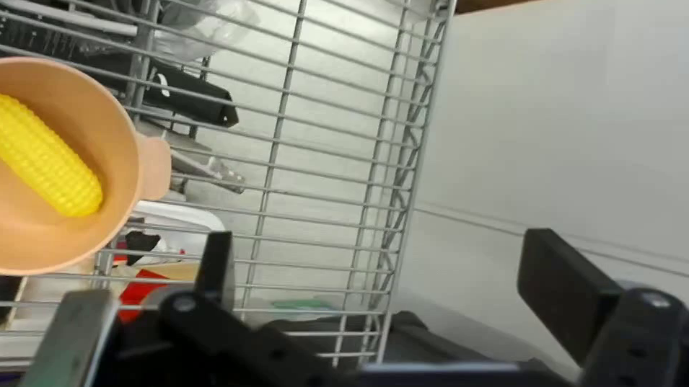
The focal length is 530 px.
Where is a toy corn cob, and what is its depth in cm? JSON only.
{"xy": [14, 132], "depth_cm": 29.5}
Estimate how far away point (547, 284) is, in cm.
14.4
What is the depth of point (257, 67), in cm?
107.3
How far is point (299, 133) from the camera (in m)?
1.147
